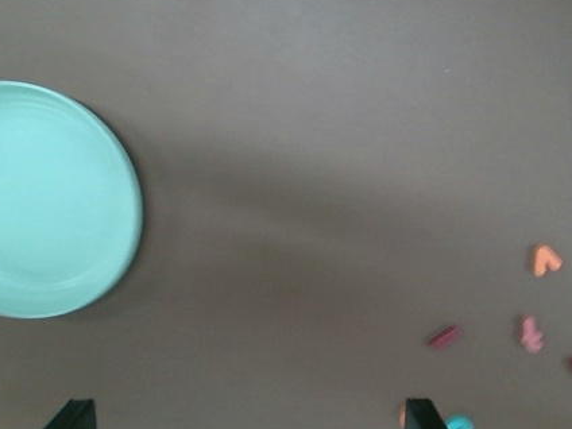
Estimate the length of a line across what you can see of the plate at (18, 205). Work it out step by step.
Physical size ≈ 19.5 cm
Opposite edges: (16, 82), (16, 316)
Size in the image = 316 − 82 = 234 px
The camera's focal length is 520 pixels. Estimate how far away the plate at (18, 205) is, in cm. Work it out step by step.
Depth = focal length × physical size ÷ size in the image = 520 × 19.5 ÷ 234 = 43.3 cm
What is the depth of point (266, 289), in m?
0.463
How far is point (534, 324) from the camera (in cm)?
46.9
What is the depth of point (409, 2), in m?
0.408
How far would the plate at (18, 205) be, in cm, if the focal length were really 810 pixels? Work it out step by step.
Depth = focal length × physical size ÷ size in the image = 810 × 19.5 ÷ 234 = 67.5 cm
